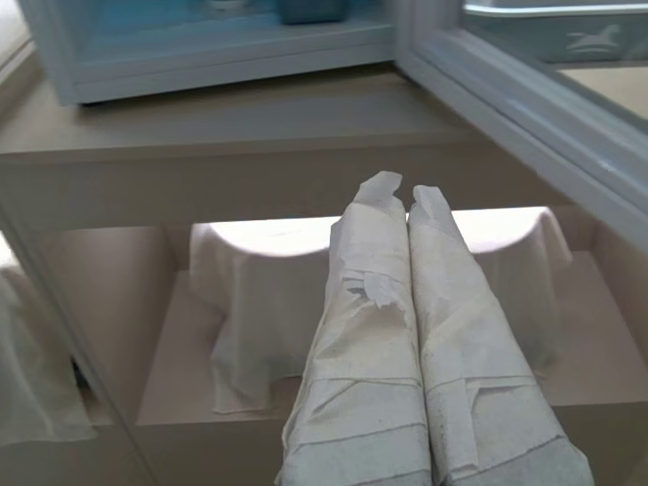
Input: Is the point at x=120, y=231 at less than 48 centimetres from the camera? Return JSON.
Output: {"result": false}
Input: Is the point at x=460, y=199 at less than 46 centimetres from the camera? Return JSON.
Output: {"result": false}
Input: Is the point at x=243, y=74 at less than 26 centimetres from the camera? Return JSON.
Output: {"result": false}
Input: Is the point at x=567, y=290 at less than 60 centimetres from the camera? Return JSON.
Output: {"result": false}
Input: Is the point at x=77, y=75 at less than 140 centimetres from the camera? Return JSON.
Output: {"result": true}
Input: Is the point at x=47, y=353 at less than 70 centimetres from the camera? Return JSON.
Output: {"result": false}
